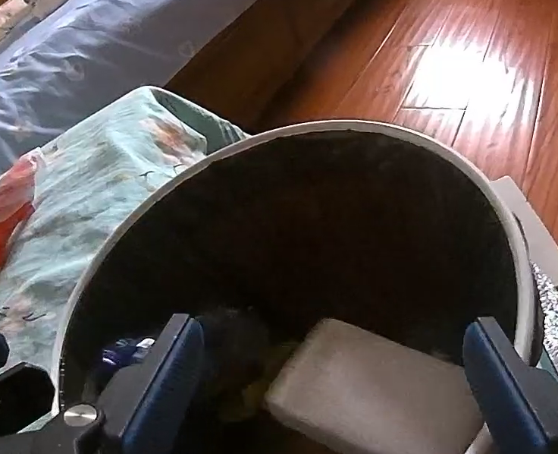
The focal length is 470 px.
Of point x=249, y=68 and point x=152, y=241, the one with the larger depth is point x=249, y=68.
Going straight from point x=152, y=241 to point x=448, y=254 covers 14.6 cm.
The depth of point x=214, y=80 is 100.3 cm.
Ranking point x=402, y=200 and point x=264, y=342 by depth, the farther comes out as point x=264, y=342.
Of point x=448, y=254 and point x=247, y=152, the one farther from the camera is point x=247, y=152.
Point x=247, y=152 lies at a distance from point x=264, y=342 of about 10.2 cm.
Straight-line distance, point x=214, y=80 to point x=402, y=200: 87.8 cm.
